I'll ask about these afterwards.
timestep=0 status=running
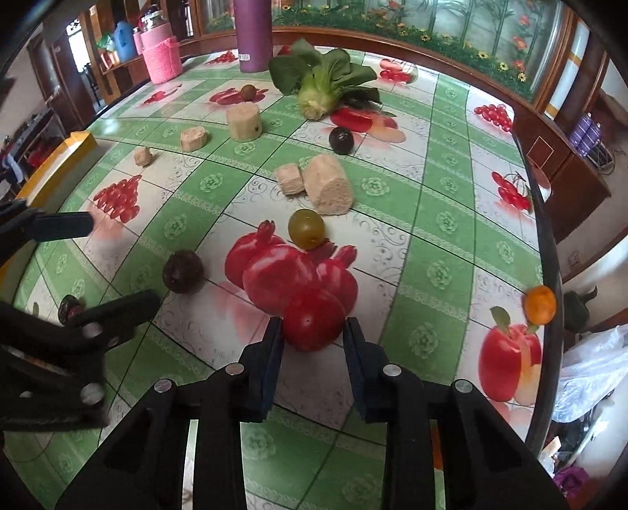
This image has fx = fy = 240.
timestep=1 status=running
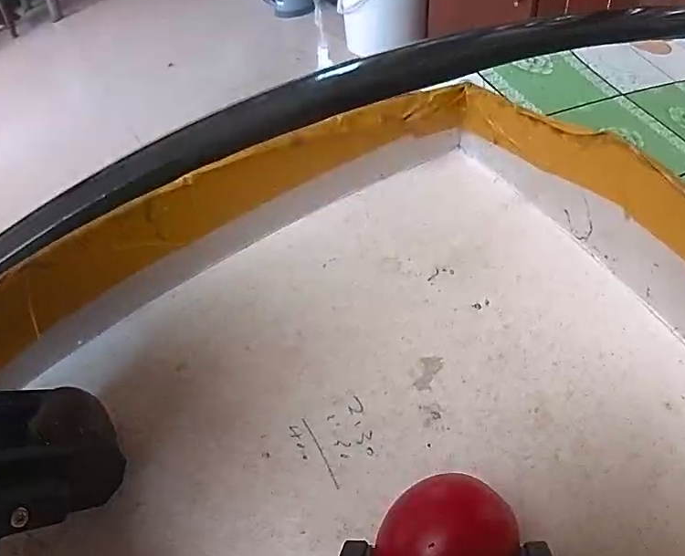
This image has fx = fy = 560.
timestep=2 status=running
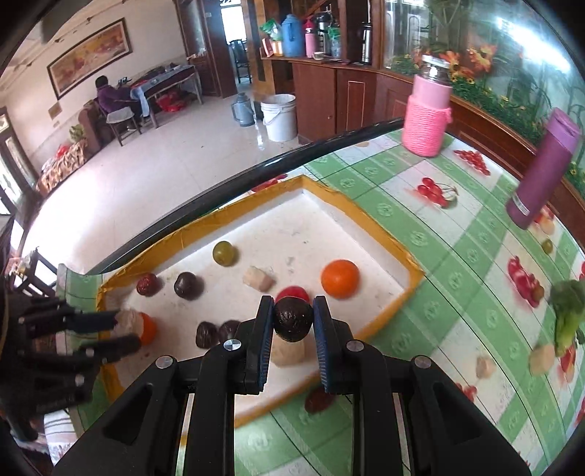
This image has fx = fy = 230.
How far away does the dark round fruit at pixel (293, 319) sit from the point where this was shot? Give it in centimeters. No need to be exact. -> 10 cm.
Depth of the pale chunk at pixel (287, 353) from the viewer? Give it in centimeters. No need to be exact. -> 15 cm.
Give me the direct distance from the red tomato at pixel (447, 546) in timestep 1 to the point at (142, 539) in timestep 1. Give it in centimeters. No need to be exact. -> 8 cm.
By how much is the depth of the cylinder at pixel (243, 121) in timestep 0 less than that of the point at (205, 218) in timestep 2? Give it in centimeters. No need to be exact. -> 4 cm.
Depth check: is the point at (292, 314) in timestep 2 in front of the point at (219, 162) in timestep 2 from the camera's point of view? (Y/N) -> Y.
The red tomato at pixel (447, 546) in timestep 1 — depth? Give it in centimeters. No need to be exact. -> 9 cm.
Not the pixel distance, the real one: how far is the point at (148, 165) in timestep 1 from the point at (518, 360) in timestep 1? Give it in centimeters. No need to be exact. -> 16 cm.
